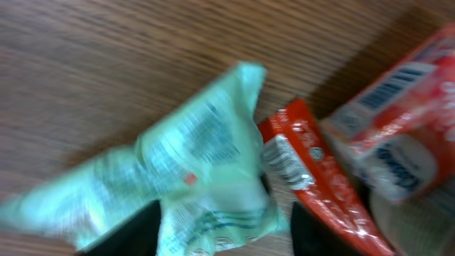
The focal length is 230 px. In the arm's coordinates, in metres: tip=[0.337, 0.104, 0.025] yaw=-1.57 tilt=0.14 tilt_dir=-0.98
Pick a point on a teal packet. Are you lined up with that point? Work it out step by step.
Teal packet: pixel (188, 166)
Spot straight below the gripper: (220, 185)
Error right in the picture ~ -0.015 m
Error up in the picture ~ 0.010 m
Picture right, in the arm's axes = (cos(yaw), sin(yaw)) = (cos(-1.57), sin(-1.57)) = (0.001, -1.000)
Picture up, in the arm's axes = (-sin(yaw), cos(yaw)) = (1.000, 0.001)
Move = error right * picture right + error up * picture up = -0.015 * (0.001, -1.000) + 0.010 * (1.000, 0.001) = (0.010, 0.015) m
New position = tip + move = (0.337, 0.104) + (0.010, 0.015) = (0.347, 0.119) m
Distance to move = sqrt(0.010**2 + 0.015**2) = 0.018 m
Lined up (within 0.02 m)? 0.018 < 0.02, so yes
